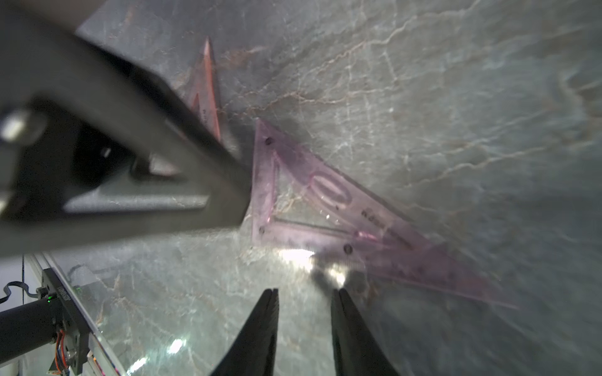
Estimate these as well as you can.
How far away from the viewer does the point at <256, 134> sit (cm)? Roughly 12.7cm
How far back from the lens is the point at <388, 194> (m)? Roughly 0.091m
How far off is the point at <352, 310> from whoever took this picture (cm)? Roughly 7.9cm
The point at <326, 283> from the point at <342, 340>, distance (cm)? Roughly 2.9cm
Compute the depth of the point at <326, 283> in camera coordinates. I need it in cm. Roughly 10.6cm
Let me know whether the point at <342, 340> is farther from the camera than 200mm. No
